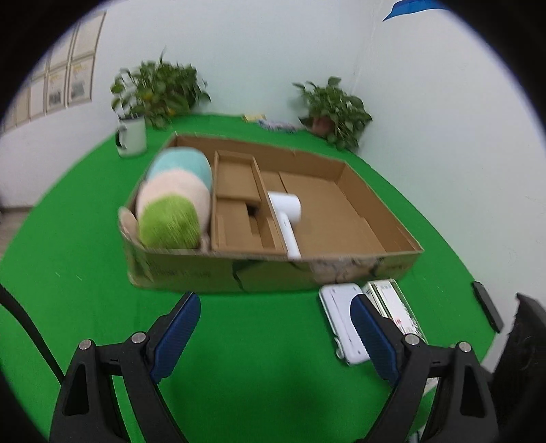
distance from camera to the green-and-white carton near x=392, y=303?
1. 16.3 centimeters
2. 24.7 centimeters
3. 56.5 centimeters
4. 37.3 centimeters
2
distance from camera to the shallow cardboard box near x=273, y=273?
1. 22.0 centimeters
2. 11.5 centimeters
1
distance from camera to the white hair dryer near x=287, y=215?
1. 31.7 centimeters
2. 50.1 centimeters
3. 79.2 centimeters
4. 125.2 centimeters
1
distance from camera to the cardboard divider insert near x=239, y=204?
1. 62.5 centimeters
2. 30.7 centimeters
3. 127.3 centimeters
2
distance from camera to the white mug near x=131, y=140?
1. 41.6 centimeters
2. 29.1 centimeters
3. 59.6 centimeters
1
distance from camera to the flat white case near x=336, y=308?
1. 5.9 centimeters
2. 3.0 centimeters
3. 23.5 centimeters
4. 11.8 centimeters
3
